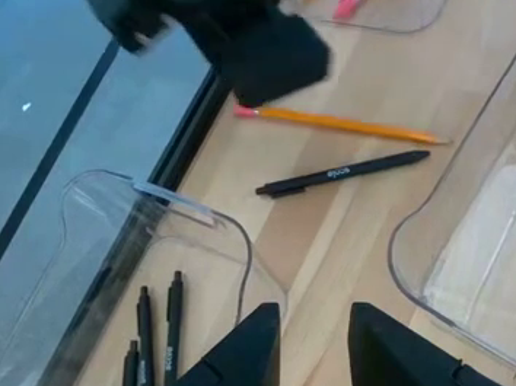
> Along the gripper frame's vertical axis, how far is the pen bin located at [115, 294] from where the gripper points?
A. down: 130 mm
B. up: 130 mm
A
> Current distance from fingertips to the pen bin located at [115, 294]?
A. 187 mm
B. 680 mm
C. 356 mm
C
